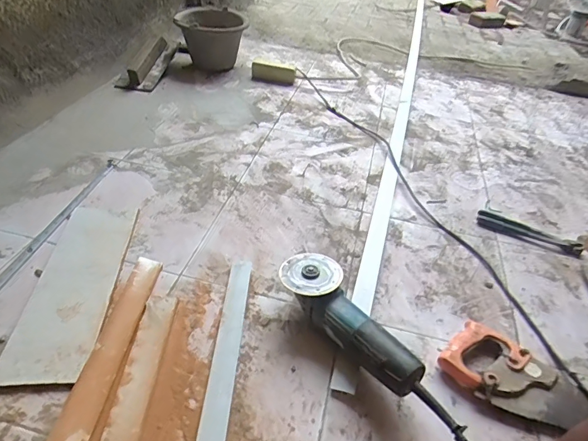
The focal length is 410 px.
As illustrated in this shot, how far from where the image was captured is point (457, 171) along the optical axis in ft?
3.70

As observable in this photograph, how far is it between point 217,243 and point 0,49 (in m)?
0.69

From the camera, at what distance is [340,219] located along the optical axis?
36.73 inches

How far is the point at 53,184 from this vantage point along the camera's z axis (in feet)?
3.03

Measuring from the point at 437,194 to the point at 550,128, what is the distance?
0.64 m

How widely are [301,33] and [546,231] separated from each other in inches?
51.89

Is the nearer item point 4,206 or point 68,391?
point 68,391

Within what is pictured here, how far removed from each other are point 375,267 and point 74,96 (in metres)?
1.00

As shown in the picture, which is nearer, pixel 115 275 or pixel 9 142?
pixel 115 275

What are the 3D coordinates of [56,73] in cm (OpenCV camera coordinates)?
(-64.7, -39.9, 112.1)

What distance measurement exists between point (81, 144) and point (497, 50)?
181.2 cm

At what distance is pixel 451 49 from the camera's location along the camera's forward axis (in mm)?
1881

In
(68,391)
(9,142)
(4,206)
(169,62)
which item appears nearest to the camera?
(68,391)

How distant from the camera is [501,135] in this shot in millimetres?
1312

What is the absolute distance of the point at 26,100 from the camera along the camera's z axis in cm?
104.3

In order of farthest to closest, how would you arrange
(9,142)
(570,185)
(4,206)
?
(570,185) > (9,142) > (4,206)

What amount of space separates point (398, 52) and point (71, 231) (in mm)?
1538

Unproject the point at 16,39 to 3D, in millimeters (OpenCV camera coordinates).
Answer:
(-661, -430, 981)

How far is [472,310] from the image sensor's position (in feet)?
2.47

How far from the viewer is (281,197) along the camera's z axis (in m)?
0.97

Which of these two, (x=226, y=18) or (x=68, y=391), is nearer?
(x=68, y=391)

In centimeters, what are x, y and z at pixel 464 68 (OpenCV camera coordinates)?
(71.9, -64.2, 173.5)

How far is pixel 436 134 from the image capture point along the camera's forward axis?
1293 millimetres
